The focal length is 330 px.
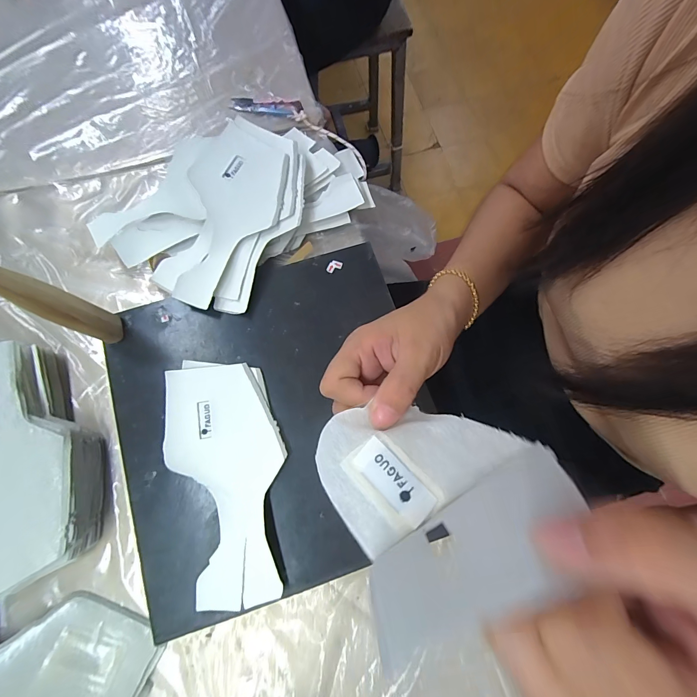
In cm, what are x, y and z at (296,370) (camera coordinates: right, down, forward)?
(-5.3, 2.2, 33.7)

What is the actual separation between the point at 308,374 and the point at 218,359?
9.3 centimetres

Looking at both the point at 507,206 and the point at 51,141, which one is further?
the point at 51,141

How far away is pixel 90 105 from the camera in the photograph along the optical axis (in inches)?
17.01

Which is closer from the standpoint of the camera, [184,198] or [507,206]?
[507,206]

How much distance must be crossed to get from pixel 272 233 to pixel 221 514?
0.280m

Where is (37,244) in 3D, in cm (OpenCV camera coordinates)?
(-35.6, -12.0, 38.0)

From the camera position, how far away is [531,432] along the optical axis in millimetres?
360

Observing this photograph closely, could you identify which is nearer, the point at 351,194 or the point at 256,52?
the point at 351,194

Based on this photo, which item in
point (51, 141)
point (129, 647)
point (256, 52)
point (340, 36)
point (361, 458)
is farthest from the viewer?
point (340, 36)

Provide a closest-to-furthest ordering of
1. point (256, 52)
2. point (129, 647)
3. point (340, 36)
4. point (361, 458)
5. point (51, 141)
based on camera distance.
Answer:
point (361, 458)
point (129, 647)
point (51, 141)
point (256, 52)
point (340, 36)

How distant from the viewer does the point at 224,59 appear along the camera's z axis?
0.456 meters

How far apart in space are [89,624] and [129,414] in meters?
0.181

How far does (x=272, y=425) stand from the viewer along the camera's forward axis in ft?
1.040

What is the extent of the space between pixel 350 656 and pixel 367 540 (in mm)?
221

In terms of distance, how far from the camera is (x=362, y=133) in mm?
1323

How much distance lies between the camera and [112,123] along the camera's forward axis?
41.8cm

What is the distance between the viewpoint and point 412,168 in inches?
49.59

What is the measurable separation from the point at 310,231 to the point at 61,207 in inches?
11.91

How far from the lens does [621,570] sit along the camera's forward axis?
0.090m

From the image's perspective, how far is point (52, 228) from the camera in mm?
388

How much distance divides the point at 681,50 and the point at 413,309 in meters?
0.183

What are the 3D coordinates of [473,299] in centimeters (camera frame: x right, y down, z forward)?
(10.1, -3.9, 26.8)
